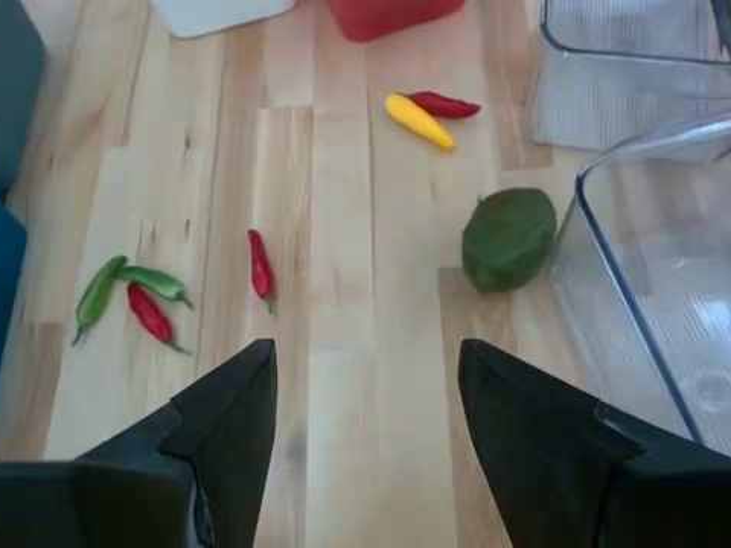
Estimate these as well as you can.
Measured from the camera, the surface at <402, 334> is 33 centimeters away.
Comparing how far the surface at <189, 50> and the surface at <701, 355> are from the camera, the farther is the surface at <189, 50>.
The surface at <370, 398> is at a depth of 31 centimeters.
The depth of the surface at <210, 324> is 33 centimeters.
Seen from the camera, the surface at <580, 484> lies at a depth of 7 centimeters.
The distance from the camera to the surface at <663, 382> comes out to 31 centimeters.
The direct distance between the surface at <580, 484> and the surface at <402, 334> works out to 26 centimeters.
